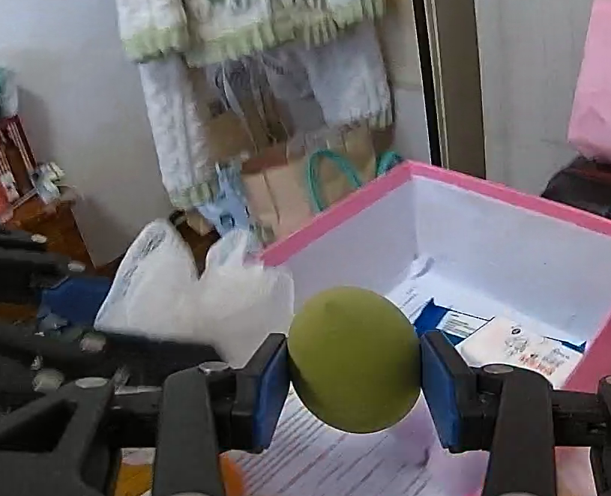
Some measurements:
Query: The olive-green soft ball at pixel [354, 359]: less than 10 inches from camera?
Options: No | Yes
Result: Yes
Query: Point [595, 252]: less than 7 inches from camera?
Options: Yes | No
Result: No
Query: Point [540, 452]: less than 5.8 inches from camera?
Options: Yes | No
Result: Yes
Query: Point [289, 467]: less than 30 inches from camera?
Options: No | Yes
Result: Yes
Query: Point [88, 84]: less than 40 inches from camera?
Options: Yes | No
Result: No
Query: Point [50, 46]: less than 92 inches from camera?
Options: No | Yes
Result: Yes
